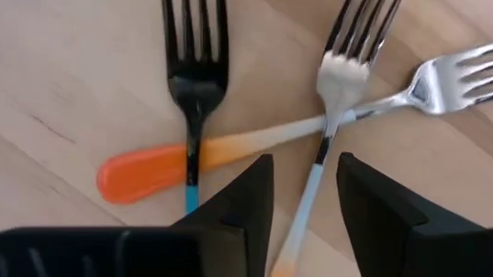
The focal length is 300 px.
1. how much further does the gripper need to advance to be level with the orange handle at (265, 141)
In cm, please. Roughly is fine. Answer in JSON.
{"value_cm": 2}
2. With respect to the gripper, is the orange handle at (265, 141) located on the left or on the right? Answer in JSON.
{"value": "left"}
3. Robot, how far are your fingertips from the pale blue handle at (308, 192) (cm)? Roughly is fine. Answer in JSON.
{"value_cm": 3}
